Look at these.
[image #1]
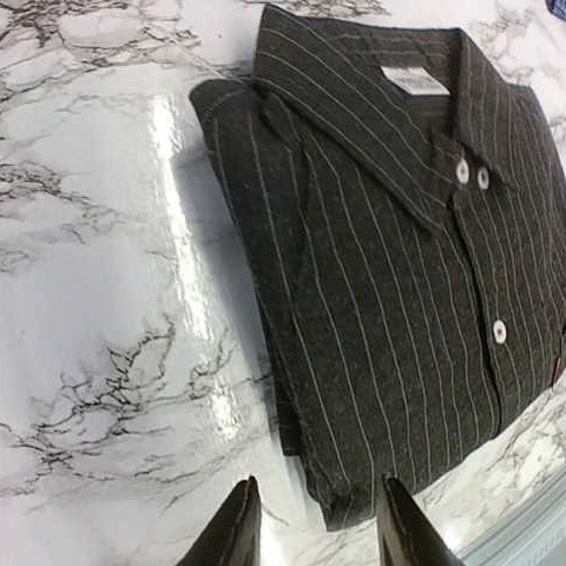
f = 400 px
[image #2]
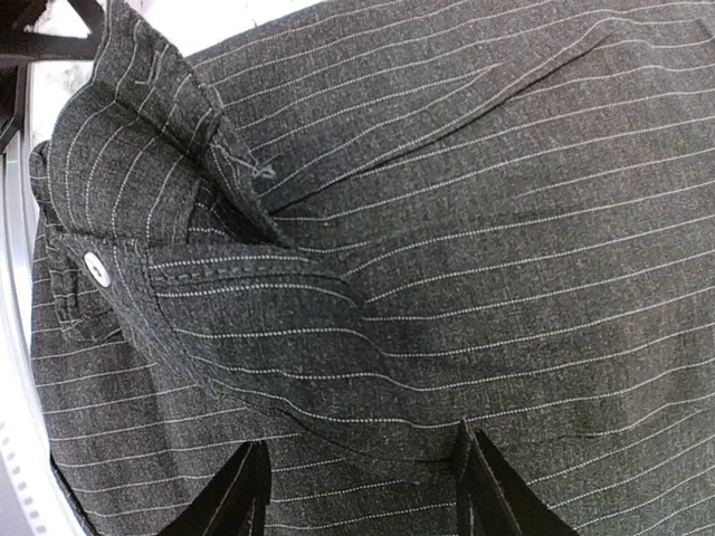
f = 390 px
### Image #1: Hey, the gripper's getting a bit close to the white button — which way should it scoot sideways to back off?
Left

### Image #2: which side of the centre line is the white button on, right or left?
Left

